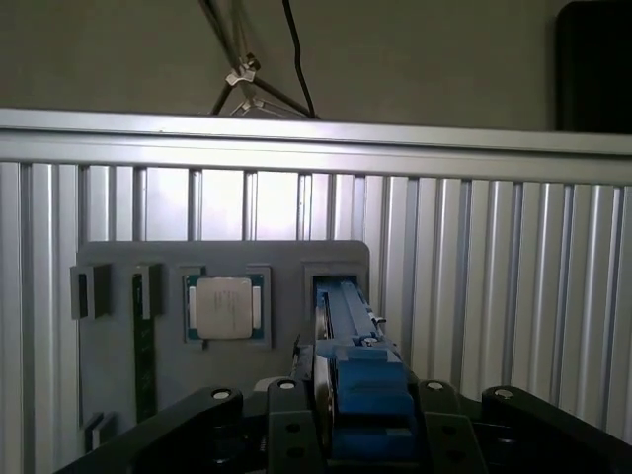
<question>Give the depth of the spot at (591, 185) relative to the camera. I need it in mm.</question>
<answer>313 millimetres</answer>
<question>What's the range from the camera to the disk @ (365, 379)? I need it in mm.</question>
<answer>114 millimetres</answer>
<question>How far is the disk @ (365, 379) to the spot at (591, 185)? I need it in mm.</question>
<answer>301 millimetres</answer>
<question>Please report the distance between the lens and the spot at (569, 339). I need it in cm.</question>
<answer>30.8 centimetres</answer>
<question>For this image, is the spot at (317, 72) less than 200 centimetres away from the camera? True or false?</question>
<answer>true</answer>
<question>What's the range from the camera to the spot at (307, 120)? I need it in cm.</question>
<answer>29.9 centimetres</answer>
